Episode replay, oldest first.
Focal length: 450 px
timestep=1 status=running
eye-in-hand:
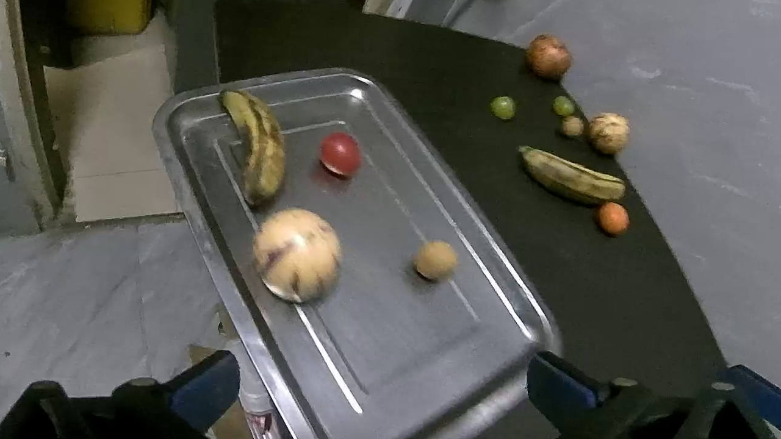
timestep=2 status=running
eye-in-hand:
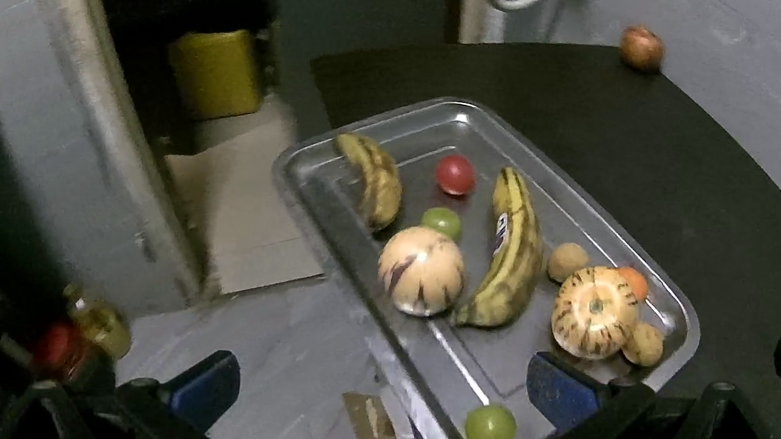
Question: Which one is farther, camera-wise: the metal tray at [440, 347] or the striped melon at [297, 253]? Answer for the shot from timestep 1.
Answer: The metal tray.

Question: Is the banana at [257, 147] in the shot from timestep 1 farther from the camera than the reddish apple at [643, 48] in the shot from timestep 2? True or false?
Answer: False.

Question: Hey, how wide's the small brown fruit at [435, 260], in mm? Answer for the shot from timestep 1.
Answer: 28 mm.

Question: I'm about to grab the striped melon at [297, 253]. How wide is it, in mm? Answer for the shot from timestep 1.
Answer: 53 mm.

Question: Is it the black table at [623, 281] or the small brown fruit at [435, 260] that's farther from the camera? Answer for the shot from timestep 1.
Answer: The black table.

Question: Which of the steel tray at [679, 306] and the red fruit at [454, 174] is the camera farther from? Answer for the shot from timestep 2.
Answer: The red fruit.

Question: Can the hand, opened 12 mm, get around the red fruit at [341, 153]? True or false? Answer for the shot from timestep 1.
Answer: False.

